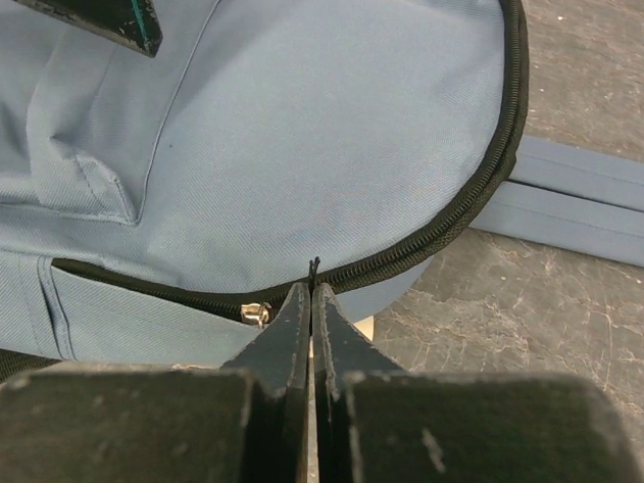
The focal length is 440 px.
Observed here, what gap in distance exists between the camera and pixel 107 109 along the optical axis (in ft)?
0.74

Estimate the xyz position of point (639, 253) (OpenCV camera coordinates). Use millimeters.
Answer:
(257, 10, 357)

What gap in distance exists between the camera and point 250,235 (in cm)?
20.2

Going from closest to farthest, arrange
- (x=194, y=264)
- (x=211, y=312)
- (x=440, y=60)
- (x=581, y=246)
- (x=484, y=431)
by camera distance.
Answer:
(x=484, y=431) < (x=211, y=312) < (x=194, y=264) < (x=440, y=60) < (x=581, y=246)

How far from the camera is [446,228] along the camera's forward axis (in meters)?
0.18

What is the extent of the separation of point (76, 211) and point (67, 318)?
0.05 meters

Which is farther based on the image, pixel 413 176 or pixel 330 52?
pixel 330 52

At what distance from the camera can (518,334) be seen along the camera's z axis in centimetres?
32.0

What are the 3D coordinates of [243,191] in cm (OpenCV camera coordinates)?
(-3.8, -2.4, 21.4)

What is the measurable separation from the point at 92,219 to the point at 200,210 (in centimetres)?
5.3

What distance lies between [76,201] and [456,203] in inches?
6.85

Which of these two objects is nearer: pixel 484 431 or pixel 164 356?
pixel 484 431

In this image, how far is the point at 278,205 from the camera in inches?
8.21

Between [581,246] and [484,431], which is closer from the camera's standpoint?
[484,431]

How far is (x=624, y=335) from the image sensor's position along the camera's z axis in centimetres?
33.2

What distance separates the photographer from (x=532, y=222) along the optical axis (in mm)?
353

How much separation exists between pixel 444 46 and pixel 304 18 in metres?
0.08

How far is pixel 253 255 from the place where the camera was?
198 mm

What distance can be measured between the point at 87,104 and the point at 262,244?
11.7 centimetres

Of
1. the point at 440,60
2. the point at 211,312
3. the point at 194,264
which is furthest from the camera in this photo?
the point at 440,60

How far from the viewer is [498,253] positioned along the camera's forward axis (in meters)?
0.34

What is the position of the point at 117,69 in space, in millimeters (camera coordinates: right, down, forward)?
(-110, -92, 235)

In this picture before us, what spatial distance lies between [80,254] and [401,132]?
6.36 inches
